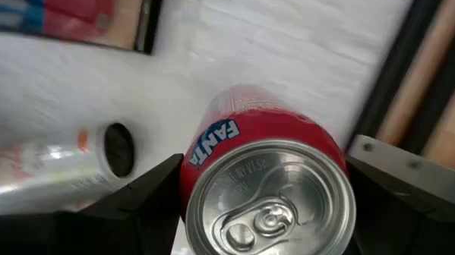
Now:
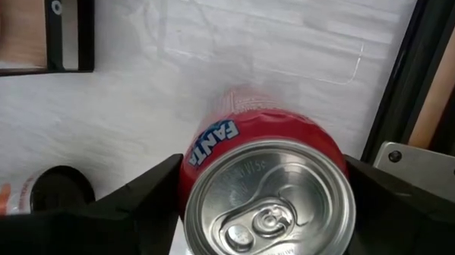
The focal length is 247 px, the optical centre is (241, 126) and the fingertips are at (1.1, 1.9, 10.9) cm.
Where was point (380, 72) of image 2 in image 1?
[364, 83]
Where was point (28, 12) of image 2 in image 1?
[128, 10]
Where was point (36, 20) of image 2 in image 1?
[129, 14]
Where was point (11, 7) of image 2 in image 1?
[118, 4]
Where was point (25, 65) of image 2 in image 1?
[117, 44]
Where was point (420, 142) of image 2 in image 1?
[388, 137]
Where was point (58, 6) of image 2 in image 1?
[146, 7]
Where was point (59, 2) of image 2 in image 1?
[146, 5]
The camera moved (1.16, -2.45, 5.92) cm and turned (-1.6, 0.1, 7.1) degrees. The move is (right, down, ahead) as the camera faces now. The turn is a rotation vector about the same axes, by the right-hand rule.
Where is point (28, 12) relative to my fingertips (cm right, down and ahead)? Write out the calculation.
Same point in image 1: (128, 10)
Lens distortion: small
With the camera's turn undone = (128, 10) rotated by (1.6, -0.1, -7.1) degrees = (112, 17)
Disparity in x = 112 − 28 = 84 px
Pixels from centre = 112 − 241 = -129 px
Depth = (focal length × move right − pixels from centre × move ahead) / disparity = (247 × 1.16 − (-129) × 5.92) / 84 = (286.52 − (-763.68)) / 84 = 1050.2 / 84 = 12.5 cm
Right of the camera = (x − centre x) × depth / focal length = (28 − 241) × 12.5 / 247 = -10.8 cm
Down from the camera = (y − centre y) × depth / focal length = (12 − 126) × 12.5 / 247 = -5.8 cm
From the fingertips = (right, down, depth) − fingertips = (-10.8, -5.8, 12.5) − (1.1, 1.9, 10.9) = (-11.9, -7.7, 1.6) cm
Between the fingers? no
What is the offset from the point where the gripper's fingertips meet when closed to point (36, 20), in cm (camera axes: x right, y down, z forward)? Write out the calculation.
Same point in image 1: (129, 14)
Lens distortion: small
With the camera's turn undone = (129, 14) rotated by (1.6, -0.1, -7.1) degrees = (113, 21)
Disparity in x = 113 − 36 = 77 px
Pixels from centre = 113 − 241 = -128 px
Depth = (focal length × move right − pixels from centre × move ahead) / disparity = (247 × 1.16 − (-128) × 5.92) / 77 = (286.52 − (-757.76)) / 77 = 1044.28 / 77 = 13.6 cm
Right of the camera = (x − centre x) × depth / focal length = (36 − 241) × 13.6 / 247 = -11.3 cm
Down from the camera = (y − centre y) × depth / focal length = (20 − 126) × 13.6 / 247 = -5.8 cm
From the fingertips = (right, down, depth) − fingertips = (-11.3, -5.8, 13.6) − (1.1, 1.9, 10.9) = (-12.4, -7.7, 2.7) cm
Between the fingers? no
